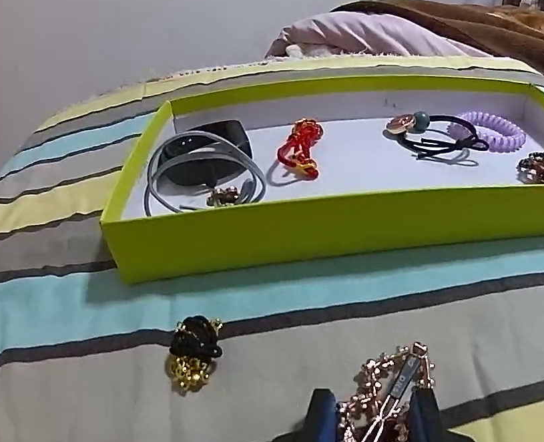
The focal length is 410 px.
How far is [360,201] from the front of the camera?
15.8 cm

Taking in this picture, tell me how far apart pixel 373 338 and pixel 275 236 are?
0.187 ft

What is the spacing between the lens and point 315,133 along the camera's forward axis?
254 mm

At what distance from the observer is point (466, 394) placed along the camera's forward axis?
0.117m

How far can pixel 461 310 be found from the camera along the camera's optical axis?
0.145 m

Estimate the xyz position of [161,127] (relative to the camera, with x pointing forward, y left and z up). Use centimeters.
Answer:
(26.5, 7.5, 6.4)

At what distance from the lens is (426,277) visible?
0.162 meters

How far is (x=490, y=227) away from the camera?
168 mm

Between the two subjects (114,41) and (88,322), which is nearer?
(88,322)

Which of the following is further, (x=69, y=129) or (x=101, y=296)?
(x=69, y=129)

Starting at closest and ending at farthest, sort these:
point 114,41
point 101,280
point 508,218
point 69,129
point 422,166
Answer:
point 508,218 < point 101,280 < point 422,166 < point 69,129 < point 114,41

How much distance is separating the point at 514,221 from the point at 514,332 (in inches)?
2.27

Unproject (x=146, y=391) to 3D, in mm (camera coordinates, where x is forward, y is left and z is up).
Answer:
(137, 49, -59)

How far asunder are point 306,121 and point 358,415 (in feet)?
0.645

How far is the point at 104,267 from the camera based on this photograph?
7.69 inches

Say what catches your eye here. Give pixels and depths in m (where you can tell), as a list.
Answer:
- rose-gold ornate metal hair clip (387, 410): 0.114 m
- lilac spiral coil hair tie (494, 130)
- teal bead (421, 121): 0.262 m
- striped bedspread (43, 437): 0.124 m
- green box (377, 230): 0.167 m

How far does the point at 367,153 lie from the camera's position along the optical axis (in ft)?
0.805

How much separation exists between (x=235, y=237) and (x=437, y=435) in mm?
110
